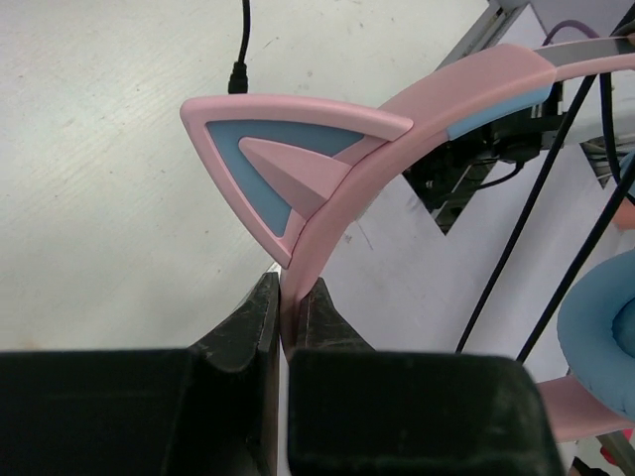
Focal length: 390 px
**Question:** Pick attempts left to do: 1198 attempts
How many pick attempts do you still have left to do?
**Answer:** I have 1198 pick attempts left to do.

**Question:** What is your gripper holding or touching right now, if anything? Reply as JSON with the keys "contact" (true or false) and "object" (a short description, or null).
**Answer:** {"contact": true, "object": "pink headset band with a cat ear"}

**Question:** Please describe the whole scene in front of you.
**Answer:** A pair of dark gripper fingers at the bottom of the view is on a pink and blue headset band with a cat-ear shape on it. Behind it is a pale, off-white surface, with black cords running across parts of the view. Some dark equipment and more cables are visible toward the upper right.

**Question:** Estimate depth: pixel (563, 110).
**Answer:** 377 mm

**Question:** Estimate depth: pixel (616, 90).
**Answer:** 345 mm

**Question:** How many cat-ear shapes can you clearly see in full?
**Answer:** Just one

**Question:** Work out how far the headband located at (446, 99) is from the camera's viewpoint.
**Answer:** 91 mm

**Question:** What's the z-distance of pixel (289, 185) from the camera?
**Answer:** 100 mm

